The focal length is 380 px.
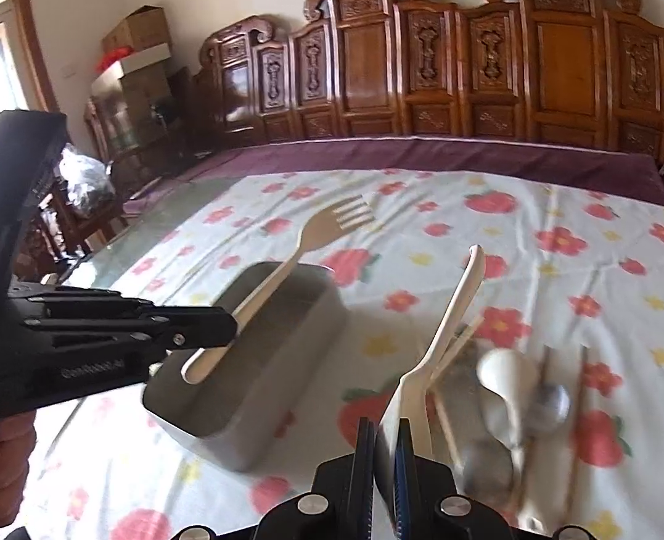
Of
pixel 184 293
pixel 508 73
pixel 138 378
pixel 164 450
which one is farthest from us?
pixel 508 73

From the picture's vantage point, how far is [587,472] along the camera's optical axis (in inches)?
7.67

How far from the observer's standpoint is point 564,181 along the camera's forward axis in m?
0.781

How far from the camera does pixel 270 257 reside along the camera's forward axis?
548 millimetres

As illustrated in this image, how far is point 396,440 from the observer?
0.338 ft

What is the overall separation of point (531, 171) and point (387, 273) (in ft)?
2.151

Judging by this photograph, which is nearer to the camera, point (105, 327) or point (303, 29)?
point (105, 327)

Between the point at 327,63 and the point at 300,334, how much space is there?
1.386 meters

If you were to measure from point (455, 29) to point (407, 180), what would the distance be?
82.2 cm

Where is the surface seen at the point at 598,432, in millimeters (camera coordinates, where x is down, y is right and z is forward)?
(117, 201, 216)

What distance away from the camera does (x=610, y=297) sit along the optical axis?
12.69 inches

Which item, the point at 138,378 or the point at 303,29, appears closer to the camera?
the point at 138,378

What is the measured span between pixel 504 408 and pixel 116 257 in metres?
0.830

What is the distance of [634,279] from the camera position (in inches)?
13.14

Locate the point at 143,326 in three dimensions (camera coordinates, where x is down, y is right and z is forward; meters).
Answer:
(0.021, -0.083, 0.150)

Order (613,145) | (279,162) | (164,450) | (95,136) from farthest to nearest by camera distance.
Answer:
(95,136) > (279,162) > (613,145) > (164,450)

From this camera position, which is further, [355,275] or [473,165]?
[473,165]

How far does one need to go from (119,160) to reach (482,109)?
1.595m

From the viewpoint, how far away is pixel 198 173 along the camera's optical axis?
5.202 feet

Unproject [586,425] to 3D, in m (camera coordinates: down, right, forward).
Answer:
(0.113, 0.194, 0.225)

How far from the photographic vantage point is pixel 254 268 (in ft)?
1.405

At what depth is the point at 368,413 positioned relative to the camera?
29.4 cm

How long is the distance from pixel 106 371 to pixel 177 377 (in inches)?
9.69
